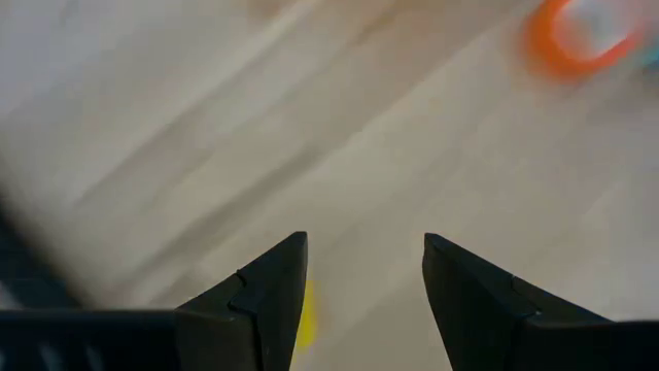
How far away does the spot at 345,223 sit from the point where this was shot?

About 0.215 metres from the camera.

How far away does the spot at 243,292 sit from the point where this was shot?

About 0.066 metres from the camera.

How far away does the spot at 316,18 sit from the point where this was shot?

About 0.221 metres from the camera.

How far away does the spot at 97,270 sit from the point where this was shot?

About 0.200 metres from the camera.

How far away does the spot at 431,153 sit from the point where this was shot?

About 0.223 metres from the camera.

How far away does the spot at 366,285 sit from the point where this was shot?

About 0.214 metres from the camera.

